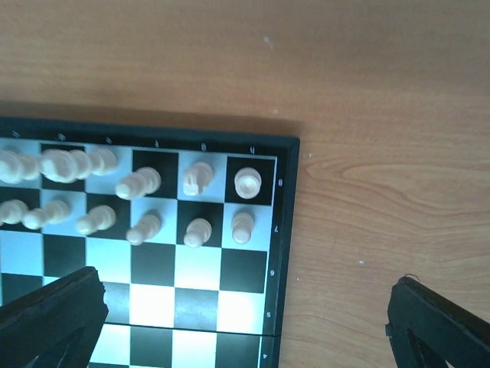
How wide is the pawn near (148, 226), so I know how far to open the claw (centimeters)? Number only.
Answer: 1.3
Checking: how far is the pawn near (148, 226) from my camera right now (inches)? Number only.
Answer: 7.5
